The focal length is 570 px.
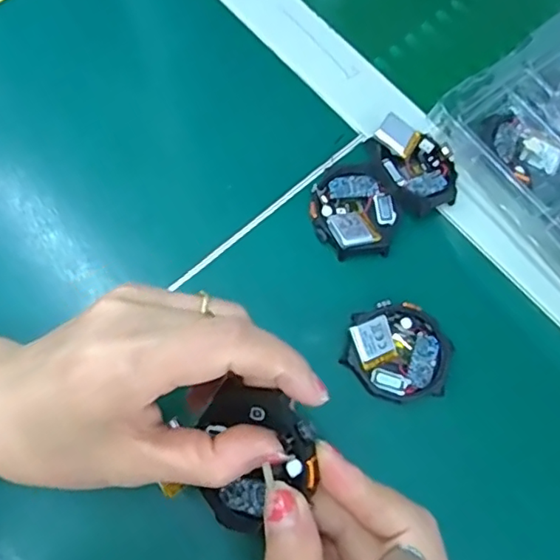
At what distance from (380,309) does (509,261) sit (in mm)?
83

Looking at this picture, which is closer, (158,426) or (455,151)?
(158,426)

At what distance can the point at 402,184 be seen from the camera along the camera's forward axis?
0.31 meters

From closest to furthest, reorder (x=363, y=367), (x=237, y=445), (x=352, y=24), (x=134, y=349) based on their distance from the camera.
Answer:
(x=134, y=349)
(x=237, y=445)
(x=363, y=367)
(x=352, y=24)

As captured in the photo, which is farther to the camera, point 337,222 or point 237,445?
point 337,222

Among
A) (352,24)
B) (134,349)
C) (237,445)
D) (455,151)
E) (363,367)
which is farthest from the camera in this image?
(352,24)

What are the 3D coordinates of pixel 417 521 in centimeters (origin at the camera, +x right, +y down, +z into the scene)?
(4.3, 7.7, 18.2)

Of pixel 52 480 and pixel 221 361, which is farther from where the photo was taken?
pixel 52 480

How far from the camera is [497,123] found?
0.33 metres

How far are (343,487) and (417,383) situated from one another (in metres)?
0.11

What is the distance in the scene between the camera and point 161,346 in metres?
0.17

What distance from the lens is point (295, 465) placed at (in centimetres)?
19.9

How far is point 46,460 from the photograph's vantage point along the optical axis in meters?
0.19

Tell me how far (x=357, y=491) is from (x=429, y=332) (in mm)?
127

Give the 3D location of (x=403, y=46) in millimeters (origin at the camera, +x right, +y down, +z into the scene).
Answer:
(79, -151, 371)

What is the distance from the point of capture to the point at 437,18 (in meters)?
0.38

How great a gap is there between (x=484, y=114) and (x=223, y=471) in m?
0.25

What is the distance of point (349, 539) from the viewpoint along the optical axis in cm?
19.8

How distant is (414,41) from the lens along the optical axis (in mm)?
374

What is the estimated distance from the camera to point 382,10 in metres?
0.52

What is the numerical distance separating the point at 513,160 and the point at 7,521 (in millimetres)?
324

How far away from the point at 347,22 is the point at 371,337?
376 mm

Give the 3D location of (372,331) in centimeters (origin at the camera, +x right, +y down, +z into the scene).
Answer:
(4.6, 2.6, 28.8)
